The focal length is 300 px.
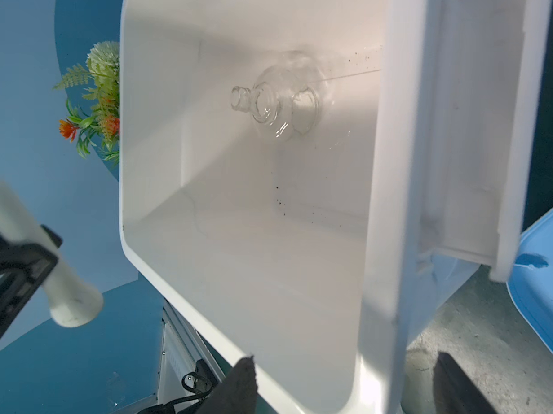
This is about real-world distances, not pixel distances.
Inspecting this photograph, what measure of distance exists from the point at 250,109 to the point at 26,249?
24.4 cm

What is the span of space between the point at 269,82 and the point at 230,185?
4.81 inches

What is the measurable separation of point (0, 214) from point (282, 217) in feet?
0.780

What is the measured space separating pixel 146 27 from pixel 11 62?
1.197ft

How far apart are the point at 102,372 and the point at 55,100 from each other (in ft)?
1.815

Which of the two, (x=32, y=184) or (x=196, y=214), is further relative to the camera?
(x=32, y=184)

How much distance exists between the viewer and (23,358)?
2.280 feet

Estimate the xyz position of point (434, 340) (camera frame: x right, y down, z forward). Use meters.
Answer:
(0.136, 0.107, 0.241)

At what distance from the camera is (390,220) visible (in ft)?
0.260

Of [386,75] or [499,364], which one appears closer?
[386,75]

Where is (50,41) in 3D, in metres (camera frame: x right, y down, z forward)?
(-0.345, -0.246, 0.552)

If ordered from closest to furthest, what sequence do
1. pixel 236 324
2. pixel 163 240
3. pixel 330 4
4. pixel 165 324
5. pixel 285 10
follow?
pixel 236 324
pixel 330 4
pixel 285 10
pixel 163 240
pixel 165 324

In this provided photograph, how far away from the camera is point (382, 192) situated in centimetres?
8.0

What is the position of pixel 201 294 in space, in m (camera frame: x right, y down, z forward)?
(-0.045, 0.052, 0.210)

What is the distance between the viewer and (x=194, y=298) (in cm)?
20.6

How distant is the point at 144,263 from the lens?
0.269 metres

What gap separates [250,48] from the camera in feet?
1.128

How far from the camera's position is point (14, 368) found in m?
0.692

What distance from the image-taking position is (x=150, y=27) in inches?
12.01

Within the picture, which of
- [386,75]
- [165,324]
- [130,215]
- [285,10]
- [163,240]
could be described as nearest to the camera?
[386,75]

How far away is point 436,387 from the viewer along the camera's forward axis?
0.278ft

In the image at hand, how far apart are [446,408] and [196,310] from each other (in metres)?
0.147

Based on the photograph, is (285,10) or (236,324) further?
(285,10)
